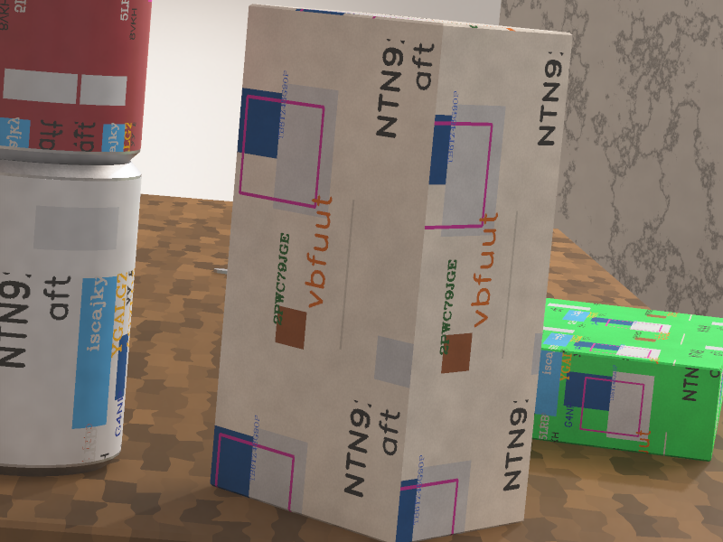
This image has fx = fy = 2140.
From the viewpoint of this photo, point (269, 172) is 0.733 m away.
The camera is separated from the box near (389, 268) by 0.696 m.
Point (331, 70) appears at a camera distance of 0.711 m.
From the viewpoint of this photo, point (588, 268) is 1.493 m away.
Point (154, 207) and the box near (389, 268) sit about 0.956 m from each other.
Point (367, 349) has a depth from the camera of 0.704 m.
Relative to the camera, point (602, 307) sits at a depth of 1.022 m.
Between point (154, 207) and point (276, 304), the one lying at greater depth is point (154, 207).
